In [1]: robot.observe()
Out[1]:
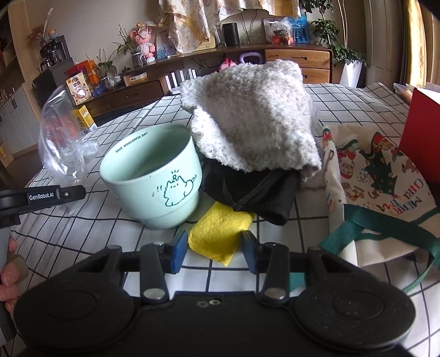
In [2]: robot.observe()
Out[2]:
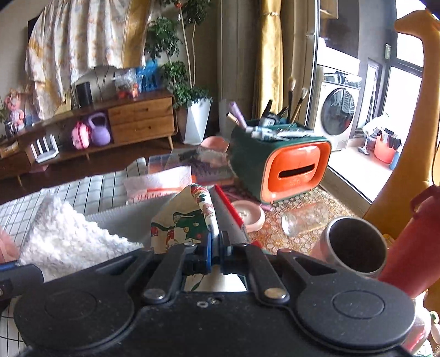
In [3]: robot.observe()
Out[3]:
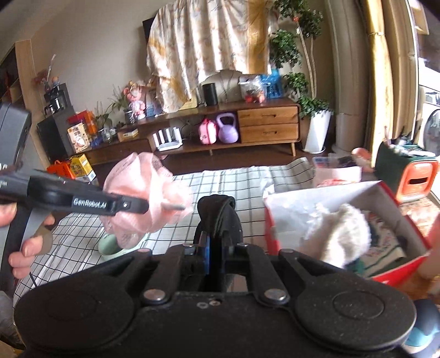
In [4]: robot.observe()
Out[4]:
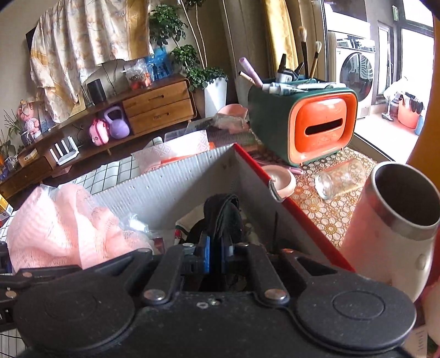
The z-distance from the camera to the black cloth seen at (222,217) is 13.7 cm.
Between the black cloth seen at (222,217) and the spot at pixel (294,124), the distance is 22.0 cm.
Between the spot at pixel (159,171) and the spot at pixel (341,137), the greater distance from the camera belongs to the spot at pixel (341,137).
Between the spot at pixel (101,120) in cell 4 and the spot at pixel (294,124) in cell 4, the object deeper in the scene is the spot at pixel (101,120) in cell 4.
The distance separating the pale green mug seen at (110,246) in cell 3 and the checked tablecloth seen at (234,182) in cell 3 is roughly 39.7 cm.
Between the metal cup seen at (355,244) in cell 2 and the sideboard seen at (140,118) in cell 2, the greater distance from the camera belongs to the sideboard.
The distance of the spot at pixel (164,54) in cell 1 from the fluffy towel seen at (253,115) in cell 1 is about 177.4 cm.
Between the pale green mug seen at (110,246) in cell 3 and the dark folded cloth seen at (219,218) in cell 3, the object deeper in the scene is the pale green mug.
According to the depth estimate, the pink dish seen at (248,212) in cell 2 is 38.7 cm from the camera.
